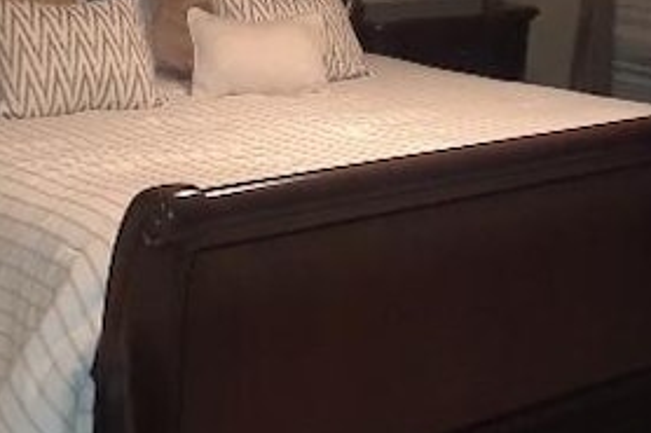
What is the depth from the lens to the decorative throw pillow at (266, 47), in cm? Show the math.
Edges: (192, 51), (325, 44)
Real size across the view ≈ 35.5 cm
Apparent size = √((325 − 192)² + (51 − 44)²) = 133 px
Focal length ≈ 1250 px
Depth = focal length × real size ÷ apparent size = 1250 × 35.5 ÷ 133 = 333.6 cm
